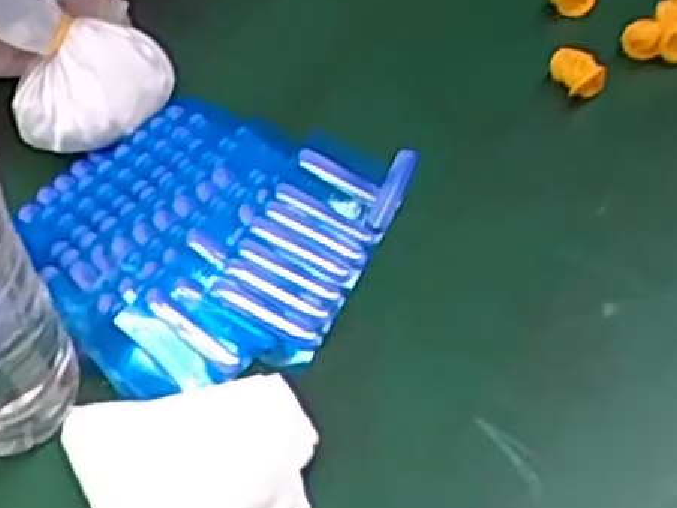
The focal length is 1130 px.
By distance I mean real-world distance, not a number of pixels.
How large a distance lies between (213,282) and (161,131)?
89 mm

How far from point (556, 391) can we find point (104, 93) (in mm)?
248

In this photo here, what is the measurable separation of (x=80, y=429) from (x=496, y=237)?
19.8 centimetres

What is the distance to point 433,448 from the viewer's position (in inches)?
17.59

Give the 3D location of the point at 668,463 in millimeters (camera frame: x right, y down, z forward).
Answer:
(129, 82, 442)

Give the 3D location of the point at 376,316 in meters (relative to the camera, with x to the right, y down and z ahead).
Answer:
(0.016, 0.027, 0.478)

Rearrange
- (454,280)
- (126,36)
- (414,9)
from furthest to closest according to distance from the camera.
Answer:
(414,9), (126,36), (454,280)

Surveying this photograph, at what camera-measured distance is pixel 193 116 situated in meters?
0.548

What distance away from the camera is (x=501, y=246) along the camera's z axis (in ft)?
1.635

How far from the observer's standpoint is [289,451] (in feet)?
1.437

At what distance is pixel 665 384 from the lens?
0.463m

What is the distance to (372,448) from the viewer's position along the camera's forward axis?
17.46 inches

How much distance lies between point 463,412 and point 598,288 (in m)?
0.086

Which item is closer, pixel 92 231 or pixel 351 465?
pixel 351 465

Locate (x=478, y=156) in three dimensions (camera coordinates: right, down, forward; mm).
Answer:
(66, -46, 538)

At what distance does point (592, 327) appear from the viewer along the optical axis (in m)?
0.477

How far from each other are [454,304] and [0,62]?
0.908ft

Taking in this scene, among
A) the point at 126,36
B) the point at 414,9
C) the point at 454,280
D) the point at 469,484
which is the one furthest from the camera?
the point at 414,9

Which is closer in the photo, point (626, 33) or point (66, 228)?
point (66, 228)

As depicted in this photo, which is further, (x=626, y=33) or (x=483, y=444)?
(x=626, y=33)

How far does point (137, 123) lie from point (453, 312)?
0.182 metres

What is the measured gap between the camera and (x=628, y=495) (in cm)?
43.5

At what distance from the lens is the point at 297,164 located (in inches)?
20.71
